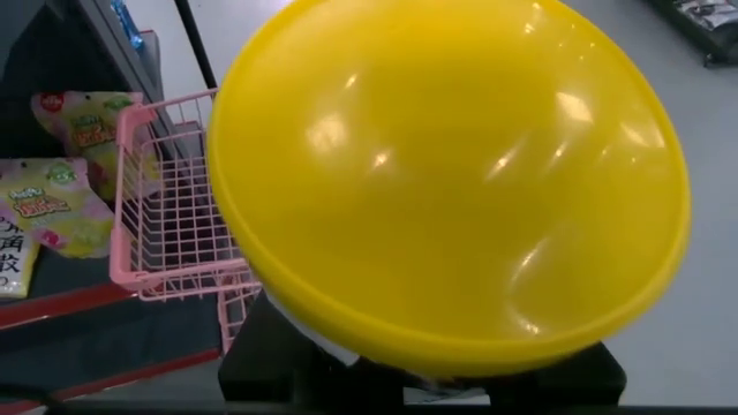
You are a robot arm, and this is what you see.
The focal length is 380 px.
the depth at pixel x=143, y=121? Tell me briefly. The depth is 61.5 cm.
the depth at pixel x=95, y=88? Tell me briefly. The depth is 66.5 cm.
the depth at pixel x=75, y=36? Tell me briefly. The depth is 58.9 cm.
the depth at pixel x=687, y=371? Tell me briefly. The depth is 114.1 cm.
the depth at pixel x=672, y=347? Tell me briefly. The depth is 117.6 cm.
